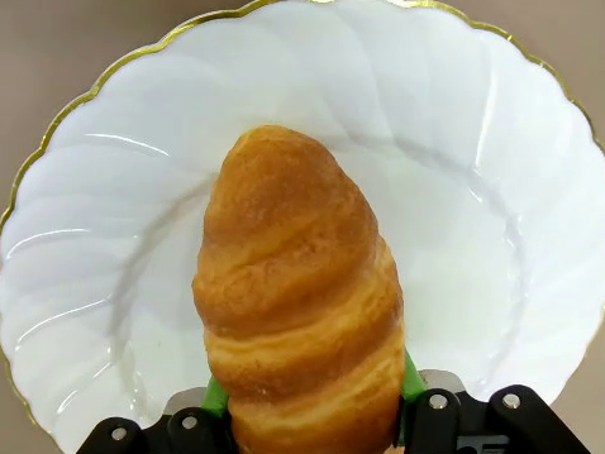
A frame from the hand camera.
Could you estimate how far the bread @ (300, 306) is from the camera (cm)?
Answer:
9.9 cm
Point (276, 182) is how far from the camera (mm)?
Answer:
97 mm
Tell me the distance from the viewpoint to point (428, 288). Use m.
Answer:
0.144 m
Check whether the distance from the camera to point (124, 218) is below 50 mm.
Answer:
no
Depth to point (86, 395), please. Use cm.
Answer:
13.8 cm
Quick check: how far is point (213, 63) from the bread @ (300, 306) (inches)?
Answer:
2.3 in
